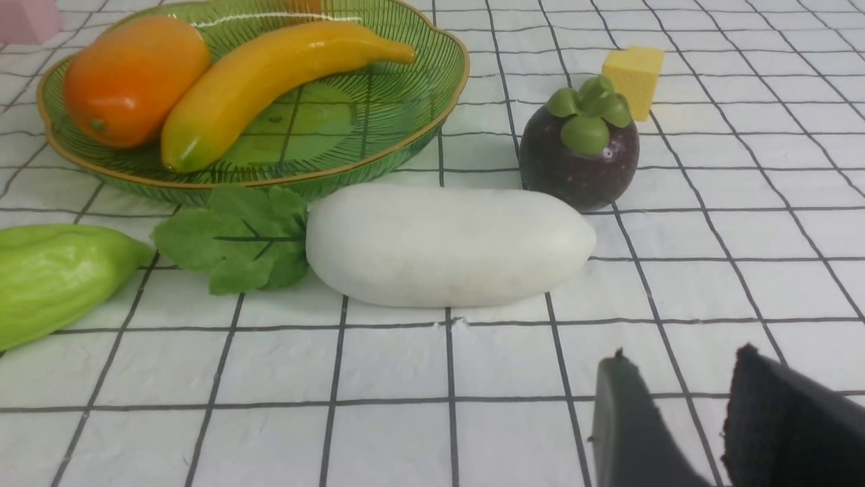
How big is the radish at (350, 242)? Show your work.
Physical size: about 20.0 cm
Opposite edges: (154, 233), (590, 254)
Size in the image = sqrt((590 - 154)^2 + (254 - 233)^2) = 437 px
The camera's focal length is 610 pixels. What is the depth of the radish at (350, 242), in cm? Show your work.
Depth = focal length * physical size / size in the image = 610 * 20.0 / 437 = 27.9 cm
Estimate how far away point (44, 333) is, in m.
0.261
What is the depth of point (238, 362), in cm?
26.2
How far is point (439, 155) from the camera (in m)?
0.380
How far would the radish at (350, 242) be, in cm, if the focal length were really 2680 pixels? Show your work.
Depth = focal length * physical size / size in the image = 2680 * 20.0 / 437 = 122.7 cm
